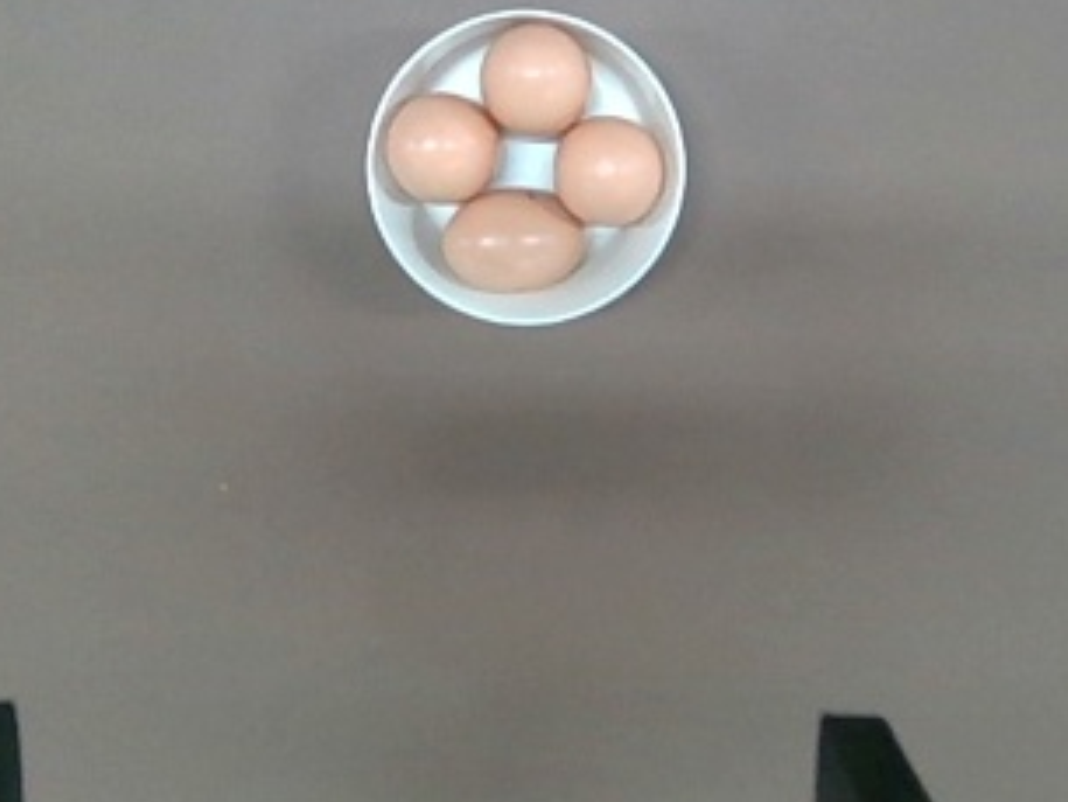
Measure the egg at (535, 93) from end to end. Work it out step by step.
True span ≈ 4.1 cm
Opposite edges: (535, 22), (535, 134)
Span in the image = 134 − 22 = 112 px
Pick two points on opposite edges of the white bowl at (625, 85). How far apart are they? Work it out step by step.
True span ≈ 12.1 cm
Opposite edges: (365, 168), (684, 168)
Span in the image = 684 − 365 = 319 px
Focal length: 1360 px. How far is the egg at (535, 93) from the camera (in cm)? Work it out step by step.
Distance = focal length × true span / span in the image = 1360 × 4.1 / 112 = 49.8 cm
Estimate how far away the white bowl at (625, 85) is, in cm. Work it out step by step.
Distance = focal length × true span / span in the image = 1360 × 12.1 / 319 = 51.6 cm
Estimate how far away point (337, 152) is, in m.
0.56
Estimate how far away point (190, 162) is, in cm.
56.0
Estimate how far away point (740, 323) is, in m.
0.56
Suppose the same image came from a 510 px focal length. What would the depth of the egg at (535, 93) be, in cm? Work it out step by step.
Distance = focal length × true span / span in the image = 510 × 4.1 / 112 = 18.7 cm
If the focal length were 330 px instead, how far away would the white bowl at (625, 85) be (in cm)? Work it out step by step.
Distance = focal length × true span / span in the image = 330 × 12.1 / 319 = 12.5 cm
